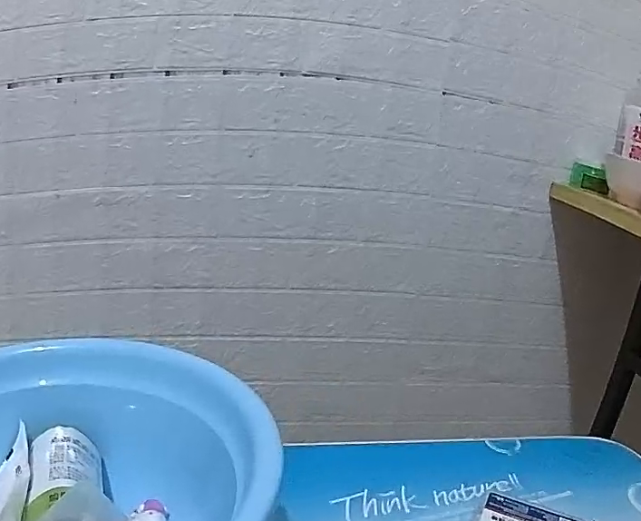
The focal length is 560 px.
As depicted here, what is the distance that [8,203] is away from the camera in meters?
0.721

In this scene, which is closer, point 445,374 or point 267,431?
point 267,431

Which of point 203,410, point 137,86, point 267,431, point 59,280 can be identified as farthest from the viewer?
point 59,280

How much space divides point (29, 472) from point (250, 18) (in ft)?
2.062

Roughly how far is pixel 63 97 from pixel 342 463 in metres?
0.612

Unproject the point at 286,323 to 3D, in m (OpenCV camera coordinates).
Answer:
(-0.052, 0.095, 0.837)

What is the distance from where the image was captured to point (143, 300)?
0.794 meters

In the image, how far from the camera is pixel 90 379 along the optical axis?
34.0cm

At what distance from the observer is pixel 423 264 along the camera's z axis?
2.769 feet

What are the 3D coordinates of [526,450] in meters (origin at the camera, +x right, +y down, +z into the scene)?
(0.180, 0.156, 0.439)

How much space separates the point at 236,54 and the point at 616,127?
59.5cm

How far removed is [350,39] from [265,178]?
0.755 feet

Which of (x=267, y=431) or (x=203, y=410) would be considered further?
(x=203, y=410)

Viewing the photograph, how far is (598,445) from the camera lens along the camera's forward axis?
1.507ft

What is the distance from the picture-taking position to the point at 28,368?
33.1cm

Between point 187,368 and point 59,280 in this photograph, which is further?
point 59,280

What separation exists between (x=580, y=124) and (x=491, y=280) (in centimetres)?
29.8

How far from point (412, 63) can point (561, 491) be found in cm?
59.3

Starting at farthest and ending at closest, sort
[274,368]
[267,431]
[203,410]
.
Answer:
[274,368], [203,410], [267,431]

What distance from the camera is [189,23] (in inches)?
27.44

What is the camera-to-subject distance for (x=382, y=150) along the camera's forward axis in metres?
0.785

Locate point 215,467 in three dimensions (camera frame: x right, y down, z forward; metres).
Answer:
(-0.058, 0.112, 0.287)

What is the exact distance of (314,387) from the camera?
2.866ft
